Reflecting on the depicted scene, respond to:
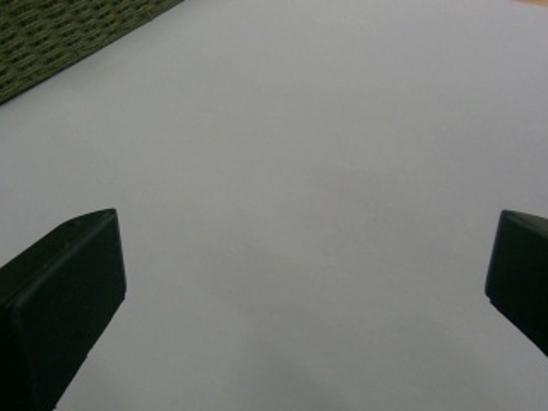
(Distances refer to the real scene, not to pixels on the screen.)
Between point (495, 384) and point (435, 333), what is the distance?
33 millimetres

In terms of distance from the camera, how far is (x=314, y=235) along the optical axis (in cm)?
23.7

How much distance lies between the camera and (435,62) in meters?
0.327

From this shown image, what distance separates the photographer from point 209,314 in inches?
8.43

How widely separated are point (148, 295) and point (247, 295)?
62 mm

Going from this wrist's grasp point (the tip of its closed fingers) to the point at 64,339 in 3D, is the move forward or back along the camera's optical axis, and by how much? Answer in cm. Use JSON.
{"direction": "back", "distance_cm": 4.7}

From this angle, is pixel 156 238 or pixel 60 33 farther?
pixel 60 33

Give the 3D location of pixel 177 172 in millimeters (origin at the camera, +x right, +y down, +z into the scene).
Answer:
(-75, -26, 287)

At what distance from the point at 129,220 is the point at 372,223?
16.8 cm

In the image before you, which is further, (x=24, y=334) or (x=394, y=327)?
(x=394, y=327)

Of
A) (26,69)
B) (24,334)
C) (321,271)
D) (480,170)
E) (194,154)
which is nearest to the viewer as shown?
(24,334)

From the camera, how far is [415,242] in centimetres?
22.5

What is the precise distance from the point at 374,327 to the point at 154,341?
0.121 metres

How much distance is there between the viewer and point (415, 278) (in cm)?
21.2

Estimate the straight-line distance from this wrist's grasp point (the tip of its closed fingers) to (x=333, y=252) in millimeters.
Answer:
121

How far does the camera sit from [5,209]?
28.4 cm

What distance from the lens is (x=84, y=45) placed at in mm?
404

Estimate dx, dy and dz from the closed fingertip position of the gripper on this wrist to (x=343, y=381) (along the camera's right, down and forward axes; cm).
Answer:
(2.7, 8.1, 7.2)

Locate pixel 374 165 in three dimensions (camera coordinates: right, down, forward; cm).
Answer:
(7.1, -2.9, 26.6)

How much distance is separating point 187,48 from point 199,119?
121 millimetres

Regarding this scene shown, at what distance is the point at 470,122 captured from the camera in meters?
0.278

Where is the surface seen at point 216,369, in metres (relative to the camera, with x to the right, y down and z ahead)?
(-0.030, 0.086, 0.195)

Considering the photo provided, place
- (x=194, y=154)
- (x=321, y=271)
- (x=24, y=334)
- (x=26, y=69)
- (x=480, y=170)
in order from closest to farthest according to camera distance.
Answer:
(x=24, y=334) < (x=321, y=271) < (x=480, y=170) < (x=194, y=154) < (x=26, y=69)

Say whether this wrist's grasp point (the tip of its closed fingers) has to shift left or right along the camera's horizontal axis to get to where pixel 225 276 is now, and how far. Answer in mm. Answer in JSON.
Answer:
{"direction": "left", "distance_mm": 37}

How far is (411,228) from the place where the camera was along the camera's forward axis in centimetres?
23.1

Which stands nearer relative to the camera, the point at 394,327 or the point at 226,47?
the point at 394,327
